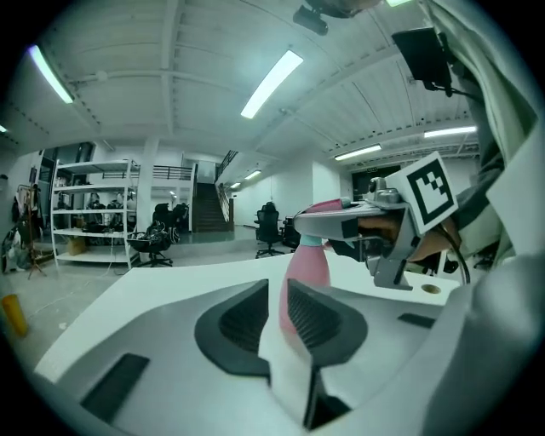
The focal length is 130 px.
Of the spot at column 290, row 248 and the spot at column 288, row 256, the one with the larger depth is the spot at column 290, row 248.
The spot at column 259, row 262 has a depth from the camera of 0.497 m.
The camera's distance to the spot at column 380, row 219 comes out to 0.111 m.
